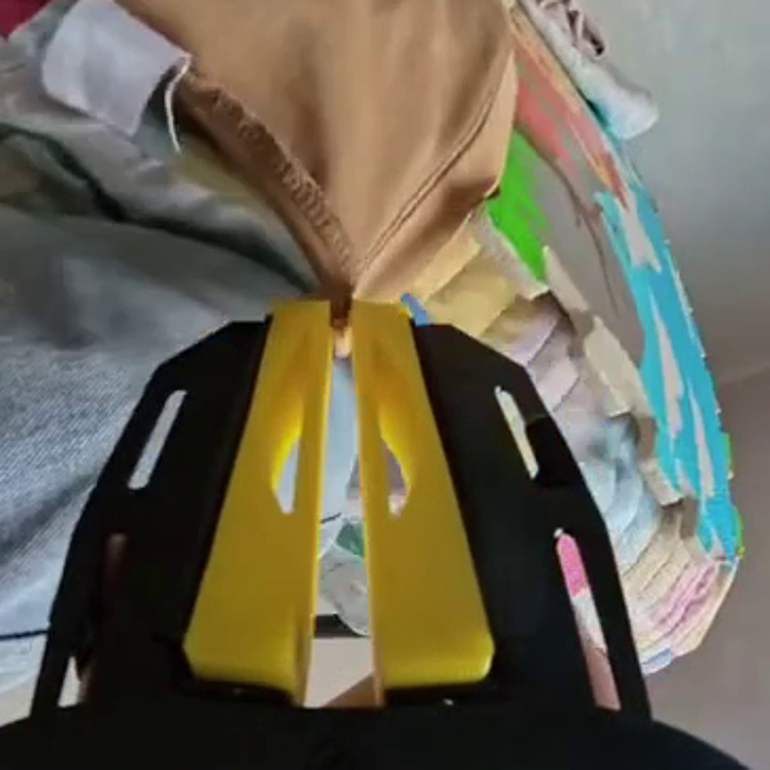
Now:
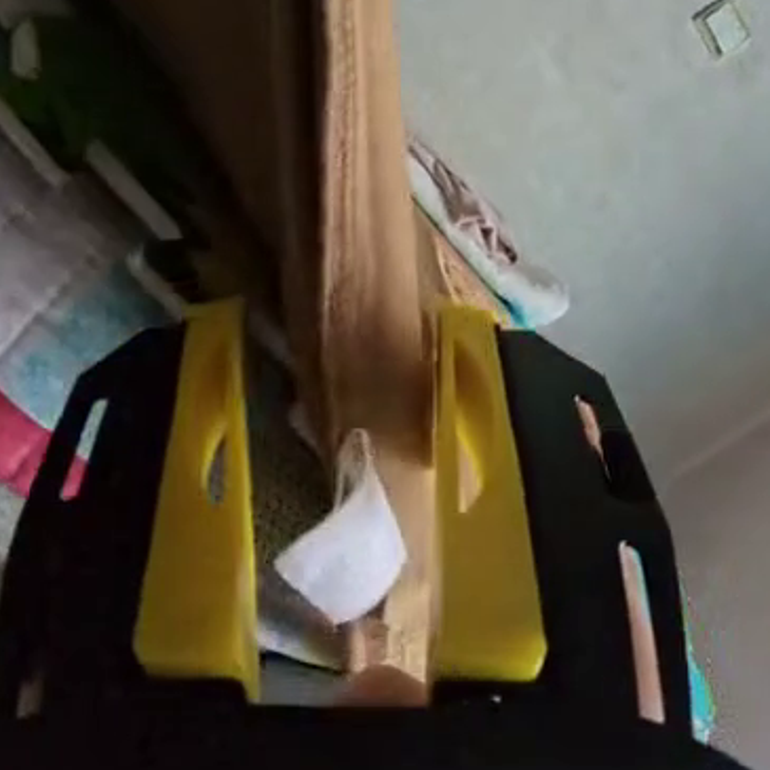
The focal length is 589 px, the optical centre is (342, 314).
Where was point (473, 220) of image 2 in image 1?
[559, 1]
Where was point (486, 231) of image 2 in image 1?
[571, 15]
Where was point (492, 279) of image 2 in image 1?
[575, 70]
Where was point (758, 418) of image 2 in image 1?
out of view
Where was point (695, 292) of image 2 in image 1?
out of view
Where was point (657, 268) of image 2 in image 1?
[767, 130]
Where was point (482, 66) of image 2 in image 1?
out of view
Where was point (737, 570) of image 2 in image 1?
out of view
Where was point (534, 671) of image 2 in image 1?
on the gripper
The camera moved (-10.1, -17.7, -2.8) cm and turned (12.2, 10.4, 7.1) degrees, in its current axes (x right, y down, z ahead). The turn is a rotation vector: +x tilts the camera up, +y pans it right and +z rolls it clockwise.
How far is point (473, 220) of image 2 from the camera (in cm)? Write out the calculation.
Match in image 1: (559, 1)
Lens distortion: too large to triangulate
Depth: about 105.8 cm
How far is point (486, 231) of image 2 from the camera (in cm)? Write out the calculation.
Match in image 1: (571, 15)
Lens distortion: too large to triangulate
Depth: about 107.1 cm
